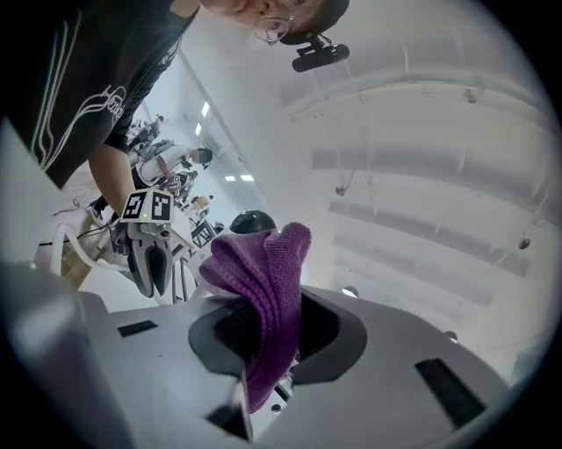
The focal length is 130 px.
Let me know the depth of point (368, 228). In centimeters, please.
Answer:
357.9
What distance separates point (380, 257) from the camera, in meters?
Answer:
3.811
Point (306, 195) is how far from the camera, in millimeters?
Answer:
3721
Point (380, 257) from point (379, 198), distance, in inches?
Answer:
91.4
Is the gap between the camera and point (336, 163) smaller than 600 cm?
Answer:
Yes.
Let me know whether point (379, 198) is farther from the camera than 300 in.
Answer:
No.
